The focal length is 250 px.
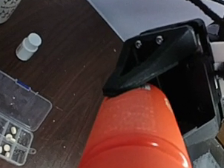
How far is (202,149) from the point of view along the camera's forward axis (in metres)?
0.82

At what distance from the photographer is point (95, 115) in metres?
0.57

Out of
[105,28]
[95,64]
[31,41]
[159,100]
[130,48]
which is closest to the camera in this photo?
[159,100]

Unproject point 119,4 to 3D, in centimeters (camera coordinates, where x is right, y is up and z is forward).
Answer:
(2.1, 25.3, 77.1)

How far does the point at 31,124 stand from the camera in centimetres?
42.3

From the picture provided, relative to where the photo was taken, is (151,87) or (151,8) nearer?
(151,87)

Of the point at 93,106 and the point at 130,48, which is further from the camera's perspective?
the point at 93,106

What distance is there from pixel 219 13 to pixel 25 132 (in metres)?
0.59

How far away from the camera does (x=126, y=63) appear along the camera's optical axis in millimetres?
188

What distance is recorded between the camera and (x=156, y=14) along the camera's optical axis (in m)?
0.75

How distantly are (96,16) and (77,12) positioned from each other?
0.242ft

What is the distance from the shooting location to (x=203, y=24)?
0.648 feet

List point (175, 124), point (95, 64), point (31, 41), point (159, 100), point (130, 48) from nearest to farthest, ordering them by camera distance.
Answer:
point (175, 124) → point (159, 100) → point (130, 48) → point (31, 41) → point (95, 64)

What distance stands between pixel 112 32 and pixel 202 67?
584 mm

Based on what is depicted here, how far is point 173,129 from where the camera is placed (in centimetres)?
11.3

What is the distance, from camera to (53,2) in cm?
62.4

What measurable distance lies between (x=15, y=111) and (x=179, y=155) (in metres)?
0.37

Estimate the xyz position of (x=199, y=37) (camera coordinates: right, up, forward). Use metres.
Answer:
(0.074, 0.039, 0.199)

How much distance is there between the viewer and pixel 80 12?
0.68m

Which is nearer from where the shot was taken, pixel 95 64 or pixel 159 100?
pixel 159 100

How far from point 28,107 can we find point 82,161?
1.113 ft

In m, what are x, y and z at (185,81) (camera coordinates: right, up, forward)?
(0.062, 0.002, 0.205)

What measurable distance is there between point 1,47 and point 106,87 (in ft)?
1.25
